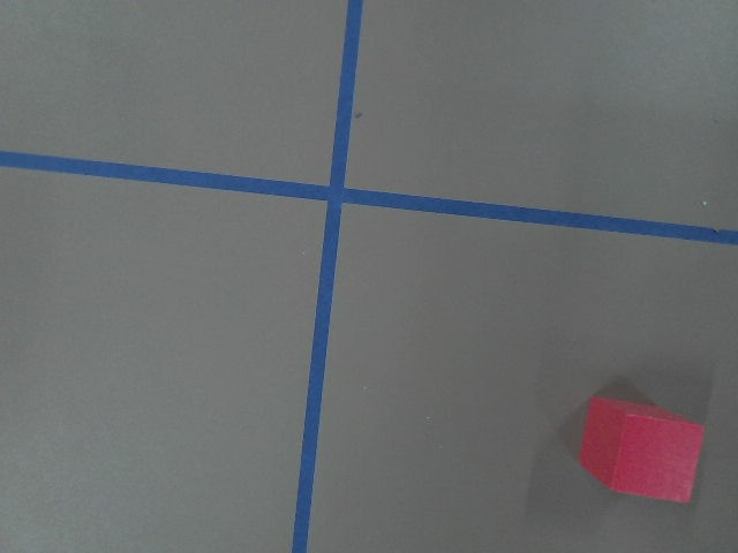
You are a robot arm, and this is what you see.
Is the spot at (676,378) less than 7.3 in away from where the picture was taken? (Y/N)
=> N.
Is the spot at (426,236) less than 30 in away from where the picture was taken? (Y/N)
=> Y.
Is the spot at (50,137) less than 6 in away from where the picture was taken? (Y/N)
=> N.
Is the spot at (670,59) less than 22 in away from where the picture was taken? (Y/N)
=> Y.
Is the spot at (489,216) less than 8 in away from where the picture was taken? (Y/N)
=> N.
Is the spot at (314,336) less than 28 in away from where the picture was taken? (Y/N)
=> Y.
